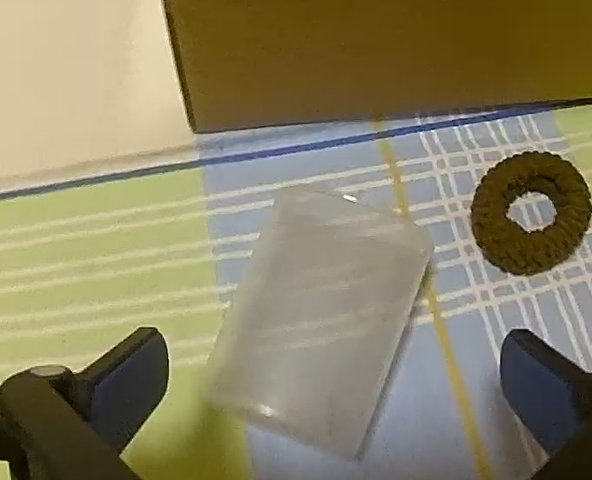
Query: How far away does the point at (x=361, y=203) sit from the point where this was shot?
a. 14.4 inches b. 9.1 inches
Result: b
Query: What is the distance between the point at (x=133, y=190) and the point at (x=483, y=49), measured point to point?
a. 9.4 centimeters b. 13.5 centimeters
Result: b
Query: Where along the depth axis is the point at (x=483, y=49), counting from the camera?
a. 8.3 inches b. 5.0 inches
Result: a
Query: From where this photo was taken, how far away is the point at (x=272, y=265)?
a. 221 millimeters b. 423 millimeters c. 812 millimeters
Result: a
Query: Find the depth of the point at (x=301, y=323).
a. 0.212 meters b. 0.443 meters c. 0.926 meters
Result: a
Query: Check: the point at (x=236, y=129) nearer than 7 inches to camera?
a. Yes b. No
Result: b
